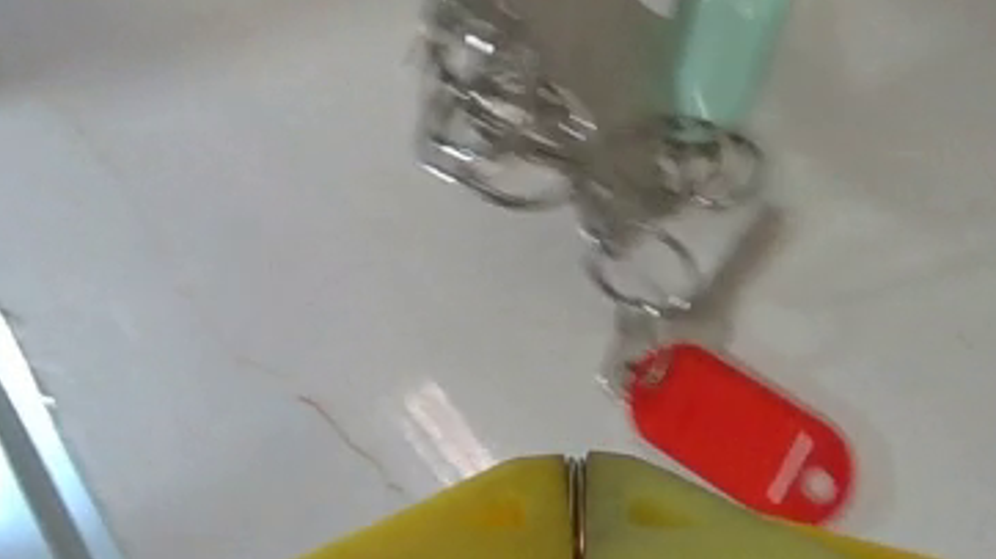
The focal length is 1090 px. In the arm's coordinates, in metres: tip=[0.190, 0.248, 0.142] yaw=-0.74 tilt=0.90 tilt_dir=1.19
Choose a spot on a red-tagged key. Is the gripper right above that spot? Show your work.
Red-tagged key: pixel (763, 447)
Going straight down, the gripper lands at: (850, 527)
Gap right in the image: about -0.016 m
Gap up in the image: about 0.016 m
Image right, in the arm's axes = (cos(yaw), sin(yaw)) = (cos(-0.74), sin(-0.74)) = (0.738, -0.674)
Image up, in the arm's axes = (-sin(yaw), cos(yaw)) = (0.674, 0.738)
Move = gap right * image right + gap up * image up = -0.016 * (0.738, -0.674) + 0.016 * (0.674, 0.738) = (-0.001, 0.023) m
Goal = tip + move = (0.190, 0.248) + (-0.001, 0.023) = (0.189, 0.271) m
Length of the move = sqrt((-0.001)^2 + 0.023^2) = 0.023 m
Lined up (within 0.02 m)? 0.023 >= 0.02, so no
